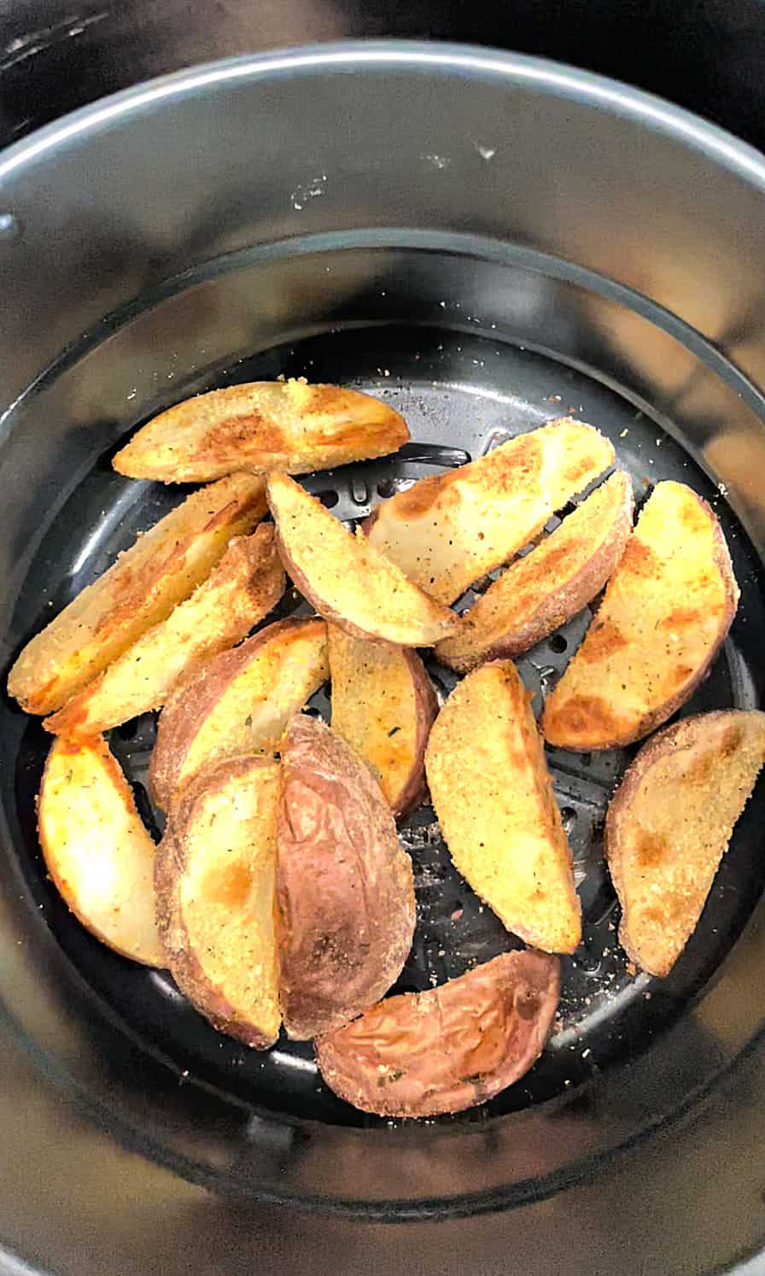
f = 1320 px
(1) Assess if the crispy potato wedge at (335, 883) is at a larger distance from the camera than the potato flesh at (261, 431). (Y/N)
Solution: N
(2) Now find how far the spot at pixel (485, 163) is from the potato flesh at (261, 431).
Solution: 9.4 centimetres
(3) Which is the more distant of the spot at pixel (236, 354) and the spot at pixel (667, 207)?
Solution: the spot at pixel (236, 354)
(4) please estimate depth for the spot at pixel (477, 839)
Solution: 34.8 centimetres
(5) Not the pixel distance, the real one: how far is the spot at pixel (667, 207) from the crispy potato wedge at (335, 883)?
Solution: 19.3 centimetres
(6) I'm wondering how far the spot at pixel (236, 354) is from the spot at pixel (477, 839).
Solution: 16.4 centimetres
(7) From the camera, how far is the spot at pixel (485, 163)?
Solution: 35.1 centimetres
